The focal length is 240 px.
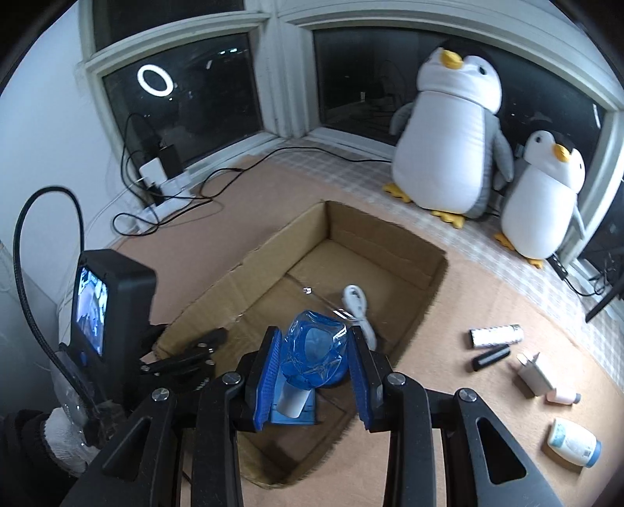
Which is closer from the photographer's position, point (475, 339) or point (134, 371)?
point (134, 371)

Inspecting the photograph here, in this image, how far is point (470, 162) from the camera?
0.871ft

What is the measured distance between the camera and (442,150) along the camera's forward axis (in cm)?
27.7

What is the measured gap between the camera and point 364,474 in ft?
0.505

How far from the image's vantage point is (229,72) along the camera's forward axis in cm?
40.7

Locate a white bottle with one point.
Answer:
(573,441)

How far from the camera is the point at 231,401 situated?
0.228 ft

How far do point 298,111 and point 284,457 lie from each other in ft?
2.258

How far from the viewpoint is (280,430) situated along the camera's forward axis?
0.182 metres

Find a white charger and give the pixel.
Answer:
(532, 376)

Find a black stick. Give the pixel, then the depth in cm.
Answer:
[490, 358], 19.2 cm

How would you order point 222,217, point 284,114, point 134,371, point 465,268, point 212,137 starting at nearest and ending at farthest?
1. point 134,371
2. point 465,268
3. point 222,217
4. point 212,137
5. point 284,114

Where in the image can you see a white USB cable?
(357, 304)

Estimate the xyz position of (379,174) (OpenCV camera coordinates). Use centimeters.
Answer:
(13.2, -19.4, 44.4)

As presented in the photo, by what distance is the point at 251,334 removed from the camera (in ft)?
0.808

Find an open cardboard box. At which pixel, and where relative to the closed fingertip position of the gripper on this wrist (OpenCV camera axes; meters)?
[425,280], offset (0.127, -0.025, 0.125)

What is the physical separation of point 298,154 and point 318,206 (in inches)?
12.18

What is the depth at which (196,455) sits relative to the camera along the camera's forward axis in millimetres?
42

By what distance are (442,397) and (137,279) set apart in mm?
148

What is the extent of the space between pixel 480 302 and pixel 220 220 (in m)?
0.409

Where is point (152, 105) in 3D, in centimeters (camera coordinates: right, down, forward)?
(-33.2, -34.2, 32.2)

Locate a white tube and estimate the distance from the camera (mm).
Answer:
(495, 335), 209 mm

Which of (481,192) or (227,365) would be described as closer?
(227,365)
